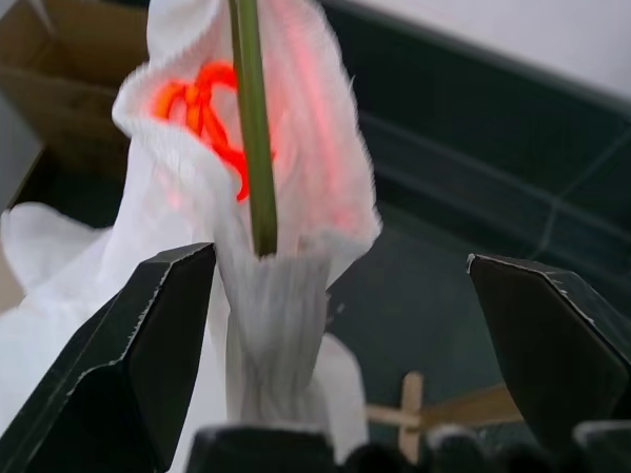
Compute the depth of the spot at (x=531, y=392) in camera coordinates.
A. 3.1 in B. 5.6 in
A

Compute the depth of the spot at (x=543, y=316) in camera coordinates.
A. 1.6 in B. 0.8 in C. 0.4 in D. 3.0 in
D

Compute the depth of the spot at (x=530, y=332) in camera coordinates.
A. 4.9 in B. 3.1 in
B

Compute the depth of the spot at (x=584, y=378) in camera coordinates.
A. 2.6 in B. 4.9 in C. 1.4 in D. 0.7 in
A

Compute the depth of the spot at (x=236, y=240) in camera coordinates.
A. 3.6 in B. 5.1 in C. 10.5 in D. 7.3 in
A

